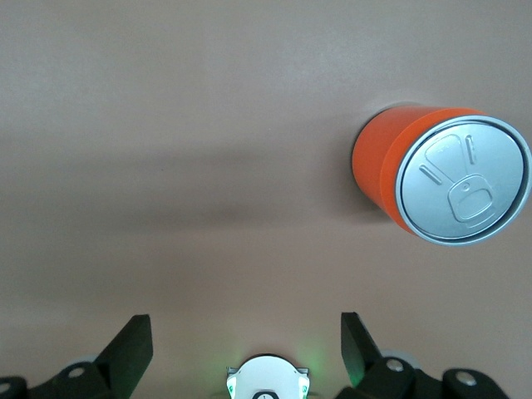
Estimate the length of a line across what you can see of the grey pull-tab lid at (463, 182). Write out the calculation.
Physical span ≈ 16.3 cm
Edges: (463, 116), (463, 243)
Span in the image = 243 − 116 = 127 px
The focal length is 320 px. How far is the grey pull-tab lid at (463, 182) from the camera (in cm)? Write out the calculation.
Distance = focal length × physical span ÷ span in the image = 320 × 16.3 ÷ 127 = 41.1 cm
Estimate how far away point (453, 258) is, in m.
0.637
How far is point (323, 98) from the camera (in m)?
0.559
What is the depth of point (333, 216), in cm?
62.0
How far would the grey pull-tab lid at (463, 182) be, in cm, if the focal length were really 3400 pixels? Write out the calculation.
Distance = focal length × physical span ÷ span in the image = 3400 × 16.3 ÷ 127 = 436.4 cm
